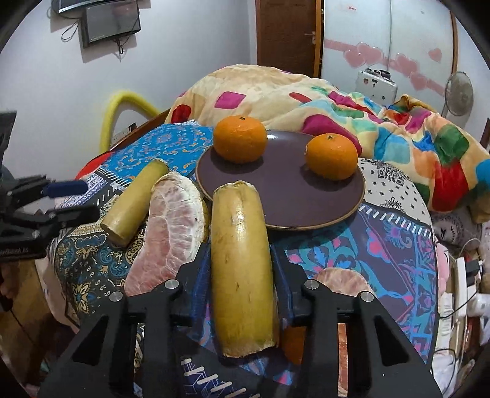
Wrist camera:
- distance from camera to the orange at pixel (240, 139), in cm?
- 20.2 cm
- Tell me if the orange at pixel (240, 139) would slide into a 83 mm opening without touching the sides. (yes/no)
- yes
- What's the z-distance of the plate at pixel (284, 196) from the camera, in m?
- 0.192 m
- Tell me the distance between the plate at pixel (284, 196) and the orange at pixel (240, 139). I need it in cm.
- 7.8 cm
